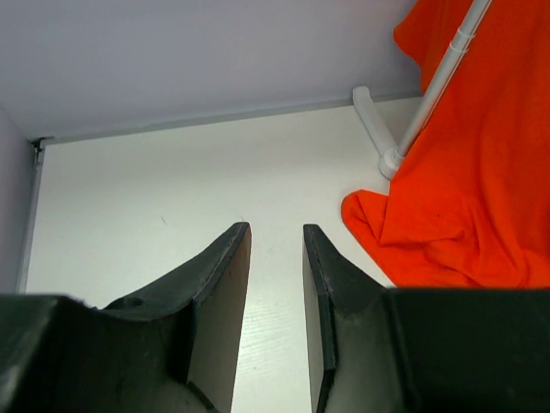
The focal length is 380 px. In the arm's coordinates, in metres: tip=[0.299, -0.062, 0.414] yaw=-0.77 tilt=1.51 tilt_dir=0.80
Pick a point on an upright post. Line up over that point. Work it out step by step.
Upright post: pixel (449, 58)
Going straight down, the gripper lands at: (264, 388)
Gap right in the image ≈ 0.213 m
Gap up in the image ≈ 0.338 m
Image right, in the arm's axes = (cos(yaw), sin(yaw)) = (cos(-0.77), sin(-0.77)) = (0.718, -0.696)
Image up, in the arm's axes = (-sin(yaw), cos(yaw)) = (0.696, 0.718)
Move = gap right * image right + gap up * image up = 0.213 * (0.718, -0.696) + 0.338 * (0.696, 0.718) = (0.388, 0.094) m
Target = tip + move = (0.299, -0.062) + (0.388, 0.094) = (0.687, 0.032) m
Distance to move = sqrt(0.388^2 + 0.094^2) = 0.399 m
Lined up before moving (within 0.02 m)? 0.399 >= 0.02, so no
